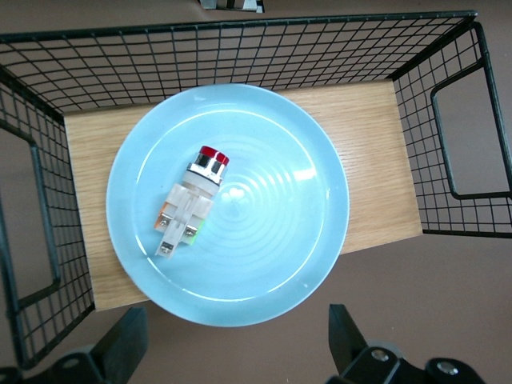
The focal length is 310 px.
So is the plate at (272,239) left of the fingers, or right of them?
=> right
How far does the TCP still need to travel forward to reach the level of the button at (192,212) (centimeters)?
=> 4.7
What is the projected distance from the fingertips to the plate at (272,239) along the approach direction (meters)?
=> 0.092
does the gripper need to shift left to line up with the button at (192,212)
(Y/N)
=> Y
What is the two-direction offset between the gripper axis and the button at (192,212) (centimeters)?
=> left: 3.4; up: 4.7
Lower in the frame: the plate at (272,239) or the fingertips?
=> the fingertips
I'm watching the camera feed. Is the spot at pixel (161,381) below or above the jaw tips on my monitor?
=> below
